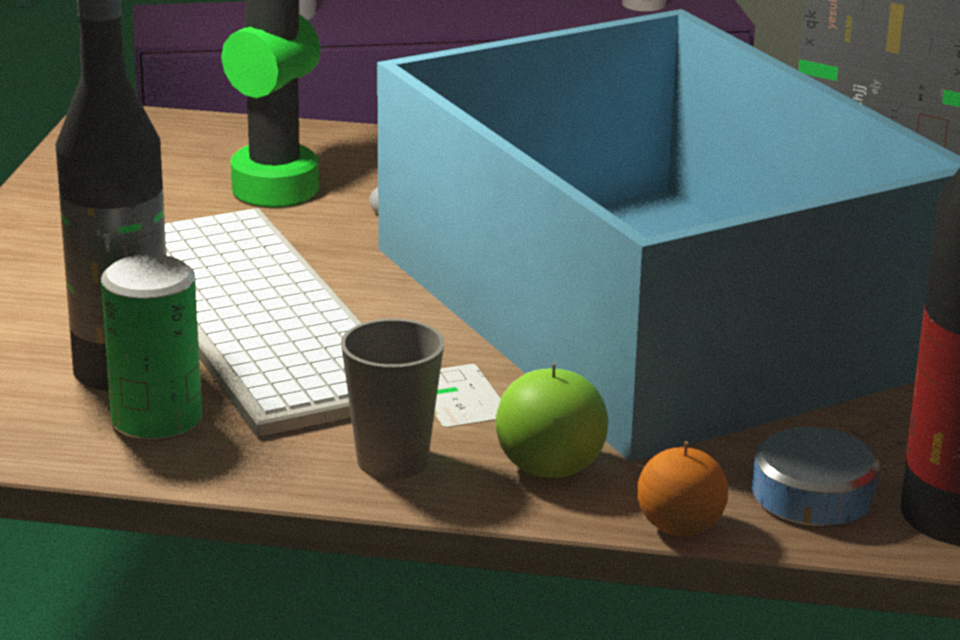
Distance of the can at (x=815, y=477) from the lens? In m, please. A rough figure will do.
Approx. 1.5 metres
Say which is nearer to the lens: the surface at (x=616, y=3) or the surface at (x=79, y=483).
The surface at (x=79, y=483)
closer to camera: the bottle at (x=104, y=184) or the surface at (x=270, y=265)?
The bottle at (x=104, y=184)
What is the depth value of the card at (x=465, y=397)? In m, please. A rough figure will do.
Approx. 1.6 metres
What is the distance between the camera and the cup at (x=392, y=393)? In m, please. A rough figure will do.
Approx. 1.5 metres
